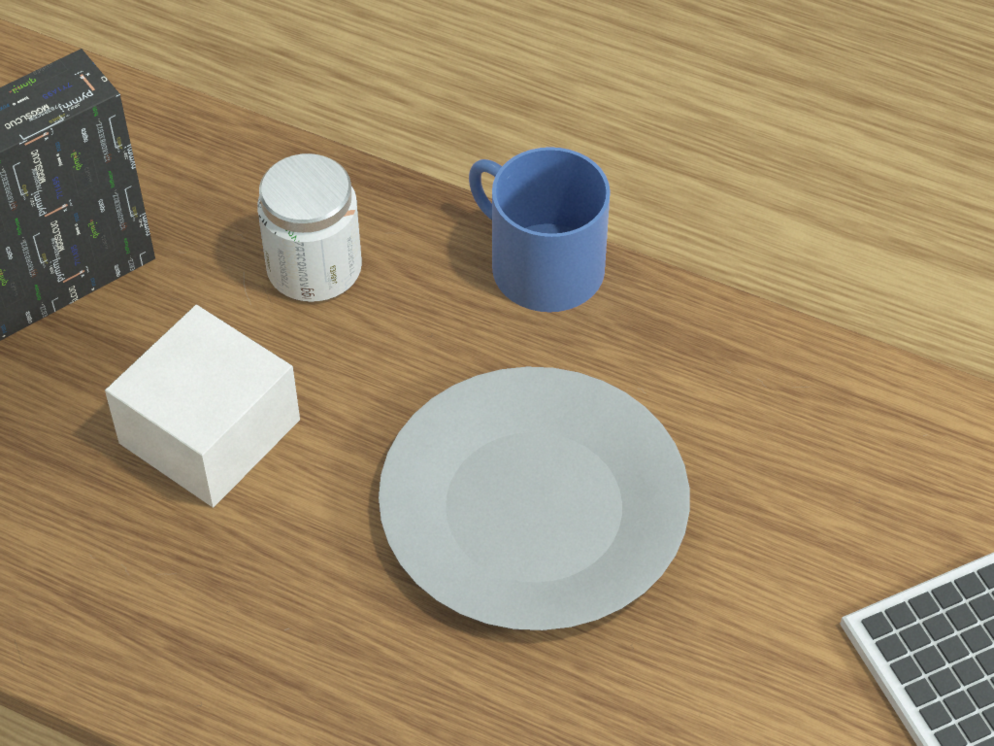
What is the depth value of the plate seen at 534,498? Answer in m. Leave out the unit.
1.49
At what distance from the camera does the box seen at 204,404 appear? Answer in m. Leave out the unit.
1.46
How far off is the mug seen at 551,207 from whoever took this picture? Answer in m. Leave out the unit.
1.63
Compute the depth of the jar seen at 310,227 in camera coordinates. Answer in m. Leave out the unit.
1.53
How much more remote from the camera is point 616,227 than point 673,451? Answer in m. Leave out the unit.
1.22
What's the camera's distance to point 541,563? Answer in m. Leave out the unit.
1.46
